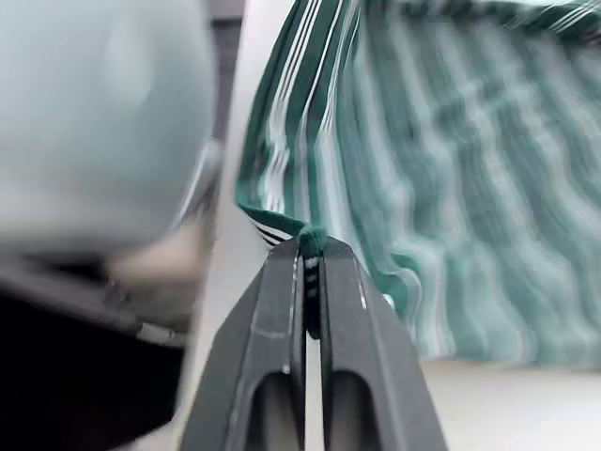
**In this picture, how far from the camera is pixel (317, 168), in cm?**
17.1 centimeters

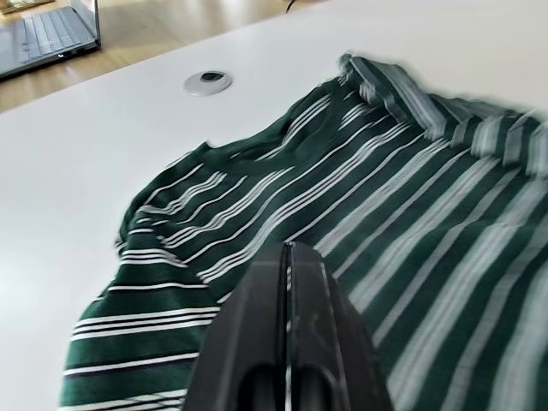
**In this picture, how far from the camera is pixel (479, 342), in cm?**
12.0 centimeters

